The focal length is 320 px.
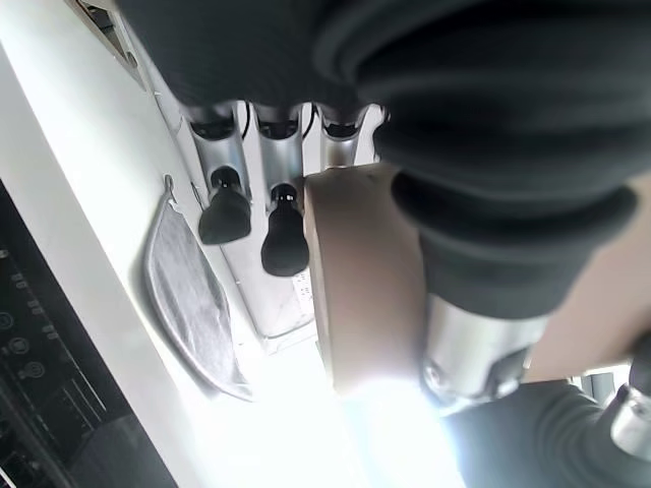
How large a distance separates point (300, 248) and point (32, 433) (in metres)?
0.313

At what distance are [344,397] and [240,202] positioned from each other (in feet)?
0.267

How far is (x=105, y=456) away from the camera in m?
0.279

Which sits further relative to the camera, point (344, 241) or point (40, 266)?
point (40, 266)

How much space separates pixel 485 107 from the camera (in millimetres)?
45

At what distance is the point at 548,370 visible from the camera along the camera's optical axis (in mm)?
105

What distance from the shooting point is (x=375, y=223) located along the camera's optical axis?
0.093 meters

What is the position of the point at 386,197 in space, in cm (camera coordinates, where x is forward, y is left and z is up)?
(9.6, -1.8, 2.0)

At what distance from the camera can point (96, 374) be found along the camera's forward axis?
0.861ft

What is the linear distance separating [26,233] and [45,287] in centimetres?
4.2

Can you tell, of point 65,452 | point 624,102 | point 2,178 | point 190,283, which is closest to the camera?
point 624,102

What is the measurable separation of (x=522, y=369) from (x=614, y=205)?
0.144ft

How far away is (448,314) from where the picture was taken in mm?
72

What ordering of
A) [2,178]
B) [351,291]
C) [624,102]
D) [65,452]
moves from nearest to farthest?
[624,102] → [351,291] → [2,178] → [65,452]

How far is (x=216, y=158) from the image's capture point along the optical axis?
0.387 ft

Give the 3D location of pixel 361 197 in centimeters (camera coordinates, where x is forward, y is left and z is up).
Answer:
(9.7, -1.0, 2.1)

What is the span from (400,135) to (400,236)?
0.037 metres

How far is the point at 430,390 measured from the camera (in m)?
0.093

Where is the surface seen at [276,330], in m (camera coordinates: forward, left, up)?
(0.809, 0.135, -0.171)

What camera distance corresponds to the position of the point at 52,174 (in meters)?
0.200

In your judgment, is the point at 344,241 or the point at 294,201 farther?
the point at 294,201

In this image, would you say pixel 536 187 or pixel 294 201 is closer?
pixel 536 187
